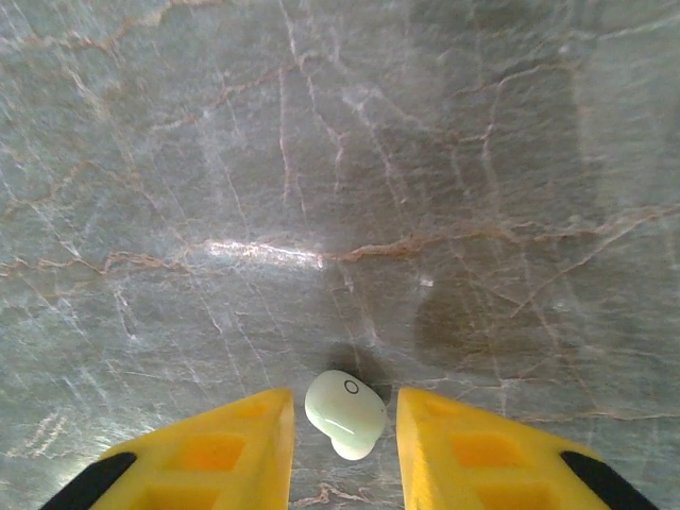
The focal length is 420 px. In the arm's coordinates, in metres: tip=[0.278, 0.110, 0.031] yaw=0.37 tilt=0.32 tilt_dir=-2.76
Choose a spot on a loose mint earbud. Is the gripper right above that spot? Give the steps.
Loose mint earbud: pixel (345, 414)
Going straight down, the gripper lands at: (359, 375)
Error right in the picture ≈ -0.002 m
Error up in the picture ≈ -0.008 m
Picture right, in the arm's axes = (cos(yaw), sin(yaw)) = (cos(0.37), sin(0.37)) = (0.932, 0.362)
Picture up, in the arm's axes = (-sin(yaw), cos(yaw)) = (-0.362, 0.932)
Move = error right · picture right + error up · picture up = -0.002 · (0.932, 0.362) + (-0.008) · (-0.362, 0.932) = (0.001, -0.008) m
Goal = tip + move = (0.278, 0.110) + (0.001, -0.008) = (0.279, 0.102) m
Distance to move = √(0.001² + (-0.008)²) = 0.008 m
Lined up (within 0.02 m)? 0.008 < 0.02, so yes
